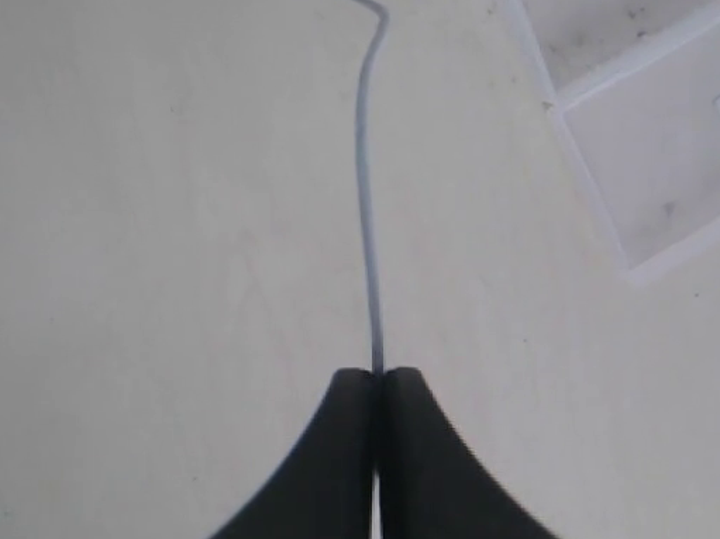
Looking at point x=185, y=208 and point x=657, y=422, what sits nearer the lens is point x=185, y=208.
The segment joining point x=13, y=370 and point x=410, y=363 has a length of 168 mm.
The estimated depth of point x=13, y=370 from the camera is 294 mm.
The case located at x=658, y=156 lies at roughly 316 mm from the camera.
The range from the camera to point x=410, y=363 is 323 mm.
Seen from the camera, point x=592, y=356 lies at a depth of 337 mm.
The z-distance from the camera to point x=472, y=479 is 84 mm.
